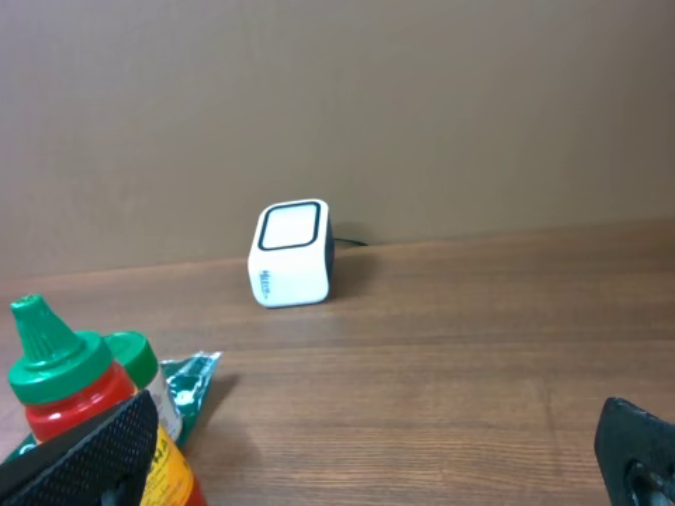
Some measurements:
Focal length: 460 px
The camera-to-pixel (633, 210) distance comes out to 22.0 inches.
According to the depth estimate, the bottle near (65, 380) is 8.8 inches from the camera.
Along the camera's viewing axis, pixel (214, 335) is 20.3 inches out.
